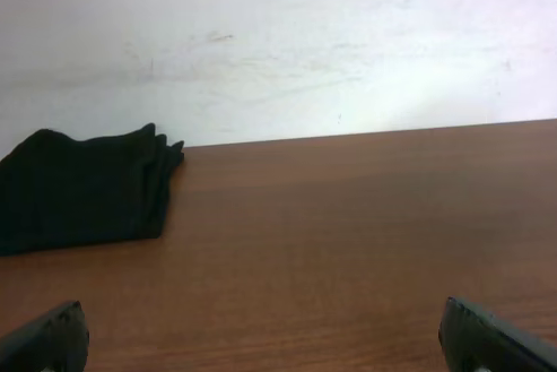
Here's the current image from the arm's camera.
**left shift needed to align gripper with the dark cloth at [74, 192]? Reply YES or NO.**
YES

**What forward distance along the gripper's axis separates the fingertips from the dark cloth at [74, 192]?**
approx. 0.35 meters

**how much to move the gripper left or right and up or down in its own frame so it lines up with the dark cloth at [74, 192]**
left: 0.25 meters / down: 0.14 meters

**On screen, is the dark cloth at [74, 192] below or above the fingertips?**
above

